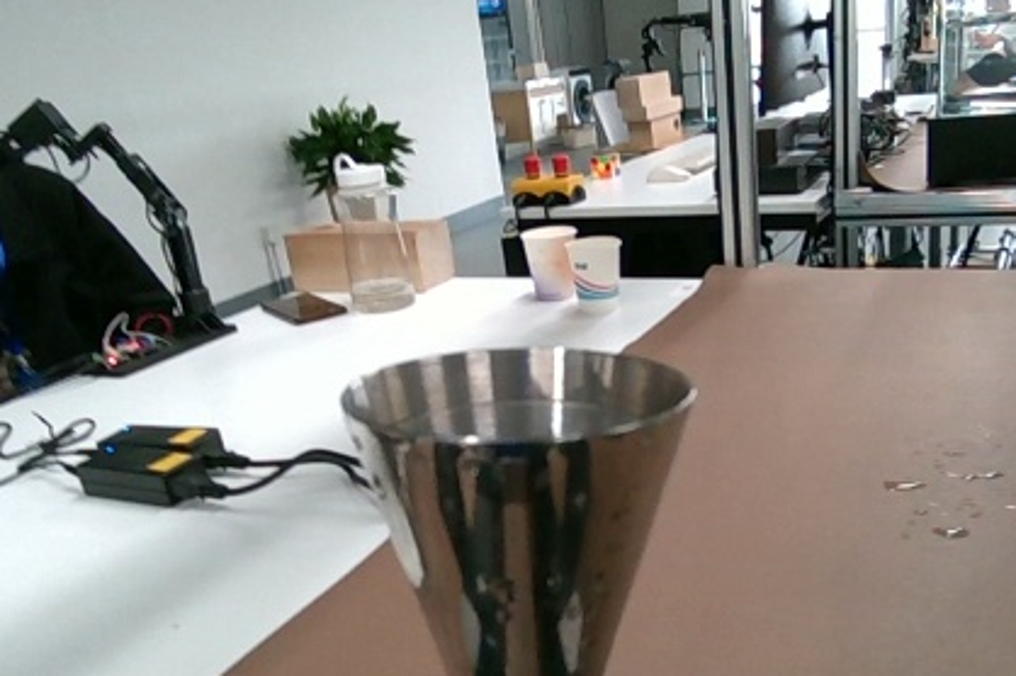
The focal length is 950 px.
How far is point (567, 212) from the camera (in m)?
1.975
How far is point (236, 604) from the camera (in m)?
0.610
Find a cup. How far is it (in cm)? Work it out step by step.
Location: (548, 239)
Opposite edges: (548, 227), (548, 300)
Size in pixels = 300 - 227 = 73 px
Real size ≈ 9.6 cm
Depth = focal length * real size / size in pixels = 950 * 9.6 / 73 = 124.9 cm
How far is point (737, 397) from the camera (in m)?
0.839
